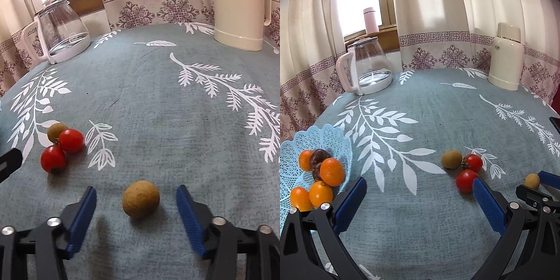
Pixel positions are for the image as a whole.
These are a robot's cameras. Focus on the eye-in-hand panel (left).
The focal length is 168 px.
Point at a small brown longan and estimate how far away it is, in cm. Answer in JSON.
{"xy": [141, 198], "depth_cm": 11.0}
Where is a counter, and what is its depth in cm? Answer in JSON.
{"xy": [143, 108], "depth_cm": 19.5}
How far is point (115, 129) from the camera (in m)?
0.184
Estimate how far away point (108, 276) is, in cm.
9.0
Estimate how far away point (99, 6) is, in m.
0.474
